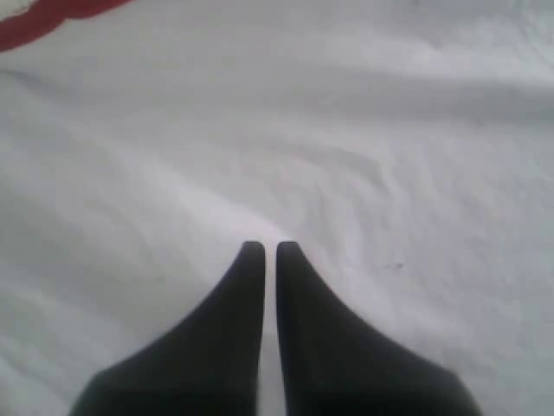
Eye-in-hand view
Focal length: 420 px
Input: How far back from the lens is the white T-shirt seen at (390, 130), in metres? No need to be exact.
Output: 0.23 m
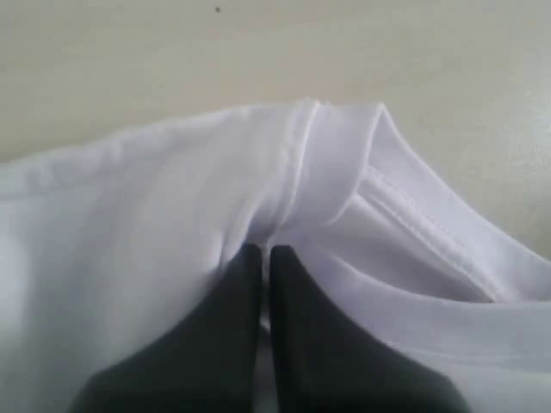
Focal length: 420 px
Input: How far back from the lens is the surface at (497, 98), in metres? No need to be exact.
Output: 0.18 m
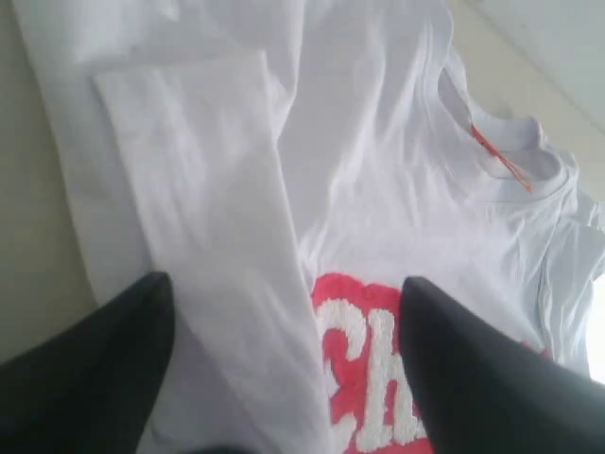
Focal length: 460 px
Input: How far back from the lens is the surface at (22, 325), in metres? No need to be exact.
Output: 0.13 m
